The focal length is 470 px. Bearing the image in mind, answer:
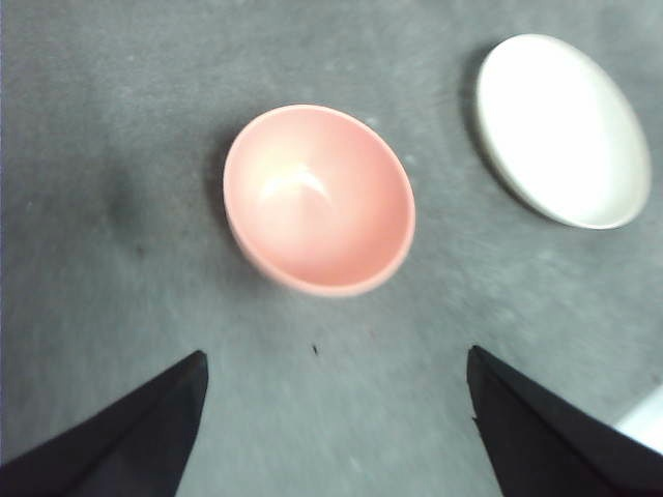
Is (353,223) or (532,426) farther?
(353,223)

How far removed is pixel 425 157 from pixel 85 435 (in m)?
0.351

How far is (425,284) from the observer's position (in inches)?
14.05

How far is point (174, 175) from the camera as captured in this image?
305 millimetres

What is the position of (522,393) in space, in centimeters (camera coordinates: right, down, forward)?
(3.7, 2.9, 9.4)

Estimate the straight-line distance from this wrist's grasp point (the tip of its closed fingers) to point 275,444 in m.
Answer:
0.183

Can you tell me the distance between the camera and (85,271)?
0.880 ft

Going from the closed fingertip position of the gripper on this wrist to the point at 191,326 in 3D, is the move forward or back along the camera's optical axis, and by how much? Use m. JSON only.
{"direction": "forward", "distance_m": 0.158}

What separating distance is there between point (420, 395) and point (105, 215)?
0.234 metres

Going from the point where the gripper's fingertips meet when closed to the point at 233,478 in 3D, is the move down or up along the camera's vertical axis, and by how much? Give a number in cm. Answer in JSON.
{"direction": "down", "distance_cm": 10.0}

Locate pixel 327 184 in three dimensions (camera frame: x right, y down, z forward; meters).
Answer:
(-0.008, -0.046, 0.334)

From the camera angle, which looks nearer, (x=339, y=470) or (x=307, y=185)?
(x=339, y=470)

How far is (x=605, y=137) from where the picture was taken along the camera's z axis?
1.589ft

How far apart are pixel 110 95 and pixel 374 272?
0.670ft

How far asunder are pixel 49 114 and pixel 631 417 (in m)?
0.490

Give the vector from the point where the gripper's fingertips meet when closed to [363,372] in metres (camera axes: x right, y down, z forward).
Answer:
(0.015, 0.053, 0.192)

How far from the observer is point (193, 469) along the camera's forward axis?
259 mm

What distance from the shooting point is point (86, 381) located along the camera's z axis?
0.828ft

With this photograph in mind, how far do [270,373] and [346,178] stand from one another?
5.53 inches

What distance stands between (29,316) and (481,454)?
0.971 feet

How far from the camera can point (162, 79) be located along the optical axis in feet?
1.056

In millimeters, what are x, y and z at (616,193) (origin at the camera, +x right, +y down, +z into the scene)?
(269, -54, 459)

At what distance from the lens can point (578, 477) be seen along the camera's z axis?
2.94 inches

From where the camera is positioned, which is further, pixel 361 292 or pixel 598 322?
pixel 598 322

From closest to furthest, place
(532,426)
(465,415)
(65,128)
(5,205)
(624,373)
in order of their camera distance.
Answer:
(532,426)
(5,205)
(65,128)
(465,415)
(624,373)

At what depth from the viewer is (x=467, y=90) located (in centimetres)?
44.0

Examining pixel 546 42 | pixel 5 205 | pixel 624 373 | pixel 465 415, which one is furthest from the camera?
pixel 546 42
